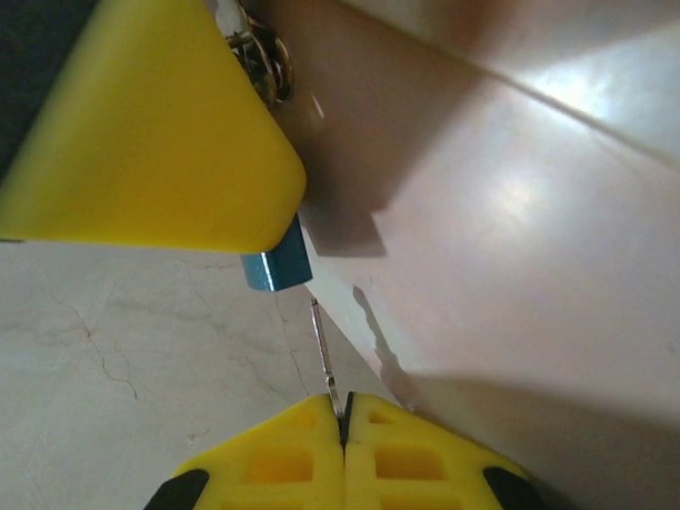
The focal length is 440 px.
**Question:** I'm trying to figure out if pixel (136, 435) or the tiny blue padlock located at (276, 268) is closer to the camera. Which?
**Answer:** The tiny blue padlock located at (276, 268).

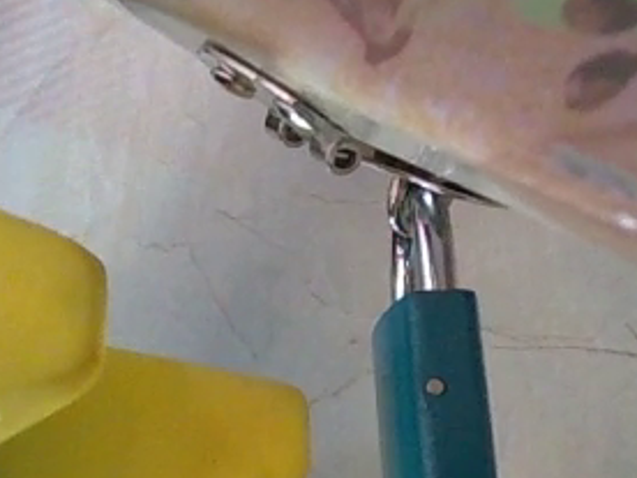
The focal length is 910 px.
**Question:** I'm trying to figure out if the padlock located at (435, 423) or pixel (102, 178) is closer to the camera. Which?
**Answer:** The padlock located at (435, 423).

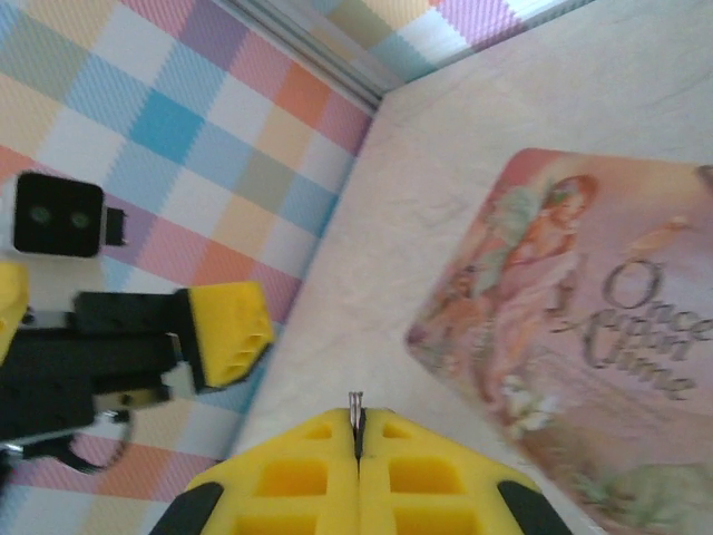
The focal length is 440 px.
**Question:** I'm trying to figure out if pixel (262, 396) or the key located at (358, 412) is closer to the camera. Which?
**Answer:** The key located at (358, 412).

